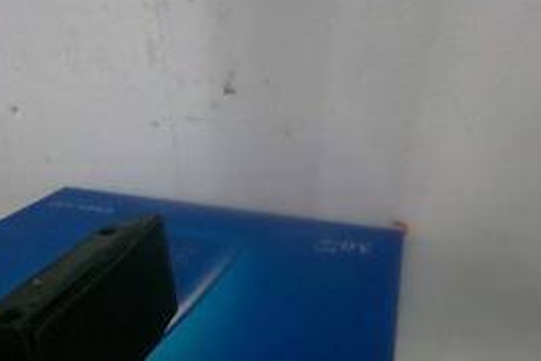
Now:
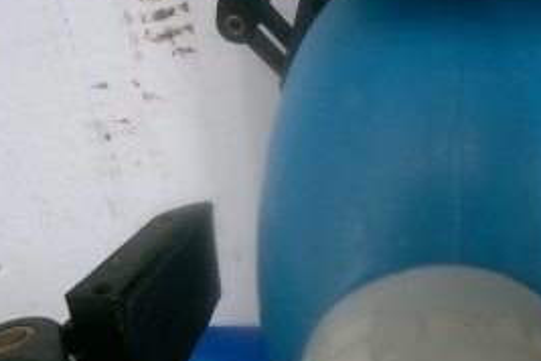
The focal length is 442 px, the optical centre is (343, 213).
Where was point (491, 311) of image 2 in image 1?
out of view
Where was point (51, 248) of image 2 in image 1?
[76, 93]
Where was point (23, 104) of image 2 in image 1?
out of view
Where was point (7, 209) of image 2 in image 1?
[30, 39]
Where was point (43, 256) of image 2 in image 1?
[66, 102]
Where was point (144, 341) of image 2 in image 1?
on the gripper
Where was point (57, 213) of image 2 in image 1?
[88, 51]
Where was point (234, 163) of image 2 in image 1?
[303, 13]
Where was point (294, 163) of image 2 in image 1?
moved
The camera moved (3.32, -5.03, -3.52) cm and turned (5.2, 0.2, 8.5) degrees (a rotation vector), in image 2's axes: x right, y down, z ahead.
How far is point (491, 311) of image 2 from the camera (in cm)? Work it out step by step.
Match in image 1: out of view, so can't triangulate
Depth ≈ 5.8 cm
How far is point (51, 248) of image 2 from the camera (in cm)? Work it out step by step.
Match in image 1: (76, 93)
Lens distortion: small
With the camera's turn undone = (76, 93) rotated by (-5.2, -0.2, -8.5) degrees = (67, 175)
Shift in y = 175 − 248 = -73 px
Pixels from centre = 175 − 213 = -38 px
Depth = (focal length × move down − pixels from centre × move ahead) ÷ shift = (442 × (-5.03) − (-38) × (-3.52)) ÷ (-73) = (-2223.26 − 133.76) ÷ (-73) = -2357.02 ÷ (-73) = 32.3 cm
